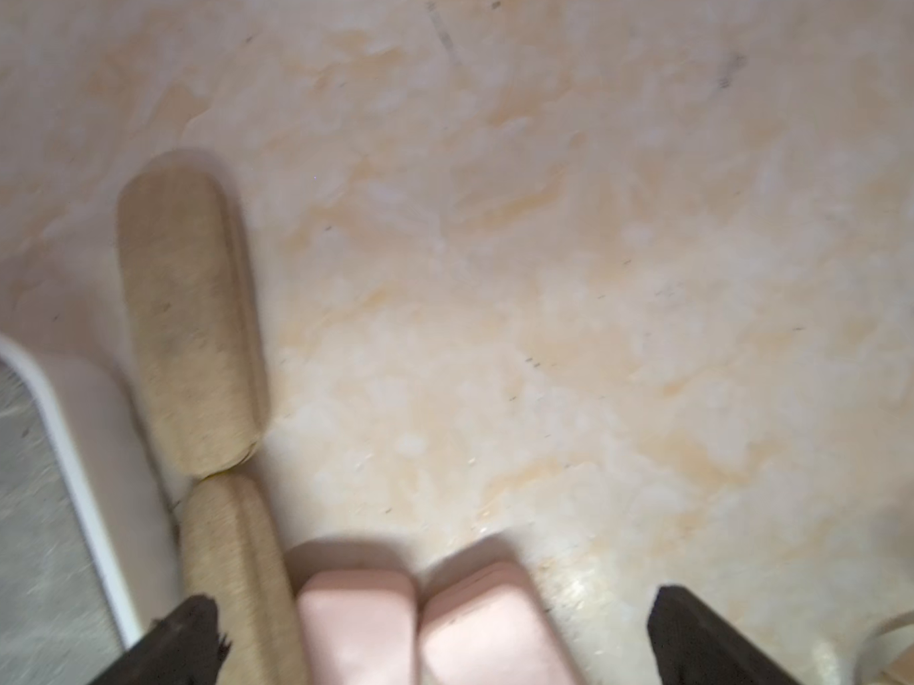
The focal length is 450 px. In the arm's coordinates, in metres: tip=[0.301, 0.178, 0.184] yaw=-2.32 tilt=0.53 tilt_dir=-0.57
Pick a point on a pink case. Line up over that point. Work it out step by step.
Pink case: at (493, 652)
Spot straight below the gripper: (465, 483)
Gap right in the image ~ 0.016 m
Gap up in the image ~ -0.078 m
Image right, in the arm's axes = (cos(yaw), sin(yaw)) = (cos(-2.32), sin(-2.32)) = (-0.681, -0.732)
Image up, in the arm's axes = (-sin(yaw), cos(yaw)) = (0.732, -0.681)
Move = gap right * image right + gap up * image up = 0.016 * (-0.681, -0.732) + (-0.078) * (0.732, -0.681) = (-0.068, 0.041) m
New position = tip + move = (0.301, 0.178) + (-0.068, 0.041) = (0.233, 0.219) m
Length of the move = sqrt((-0.068)**2 + 0.041**2) = 0.079 m
Already lined up (within 0.02 m)? 0.079 >= 0.02, so no
